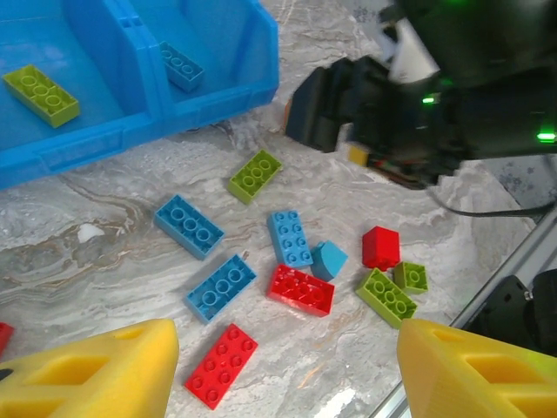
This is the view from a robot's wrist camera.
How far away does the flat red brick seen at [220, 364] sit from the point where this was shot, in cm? 28.9
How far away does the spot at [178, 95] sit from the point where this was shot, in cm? 42.1
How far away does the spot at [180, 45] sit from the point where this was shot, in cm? 46.3
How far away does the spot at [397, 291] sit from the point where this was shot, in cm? 38.3
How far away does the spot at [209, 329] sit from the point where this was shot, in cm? 31.6
